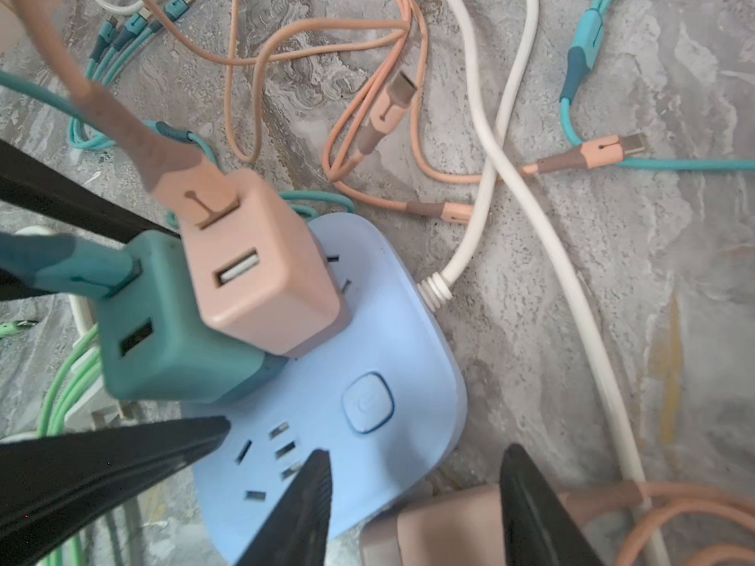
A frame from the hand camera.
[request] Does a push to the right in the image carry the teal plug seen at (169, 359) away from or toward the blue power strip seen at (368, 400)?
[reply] toward
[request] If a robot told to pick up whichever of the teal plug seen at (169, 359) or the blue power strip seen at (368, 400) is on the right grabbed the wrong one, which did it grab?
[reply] the teal plug
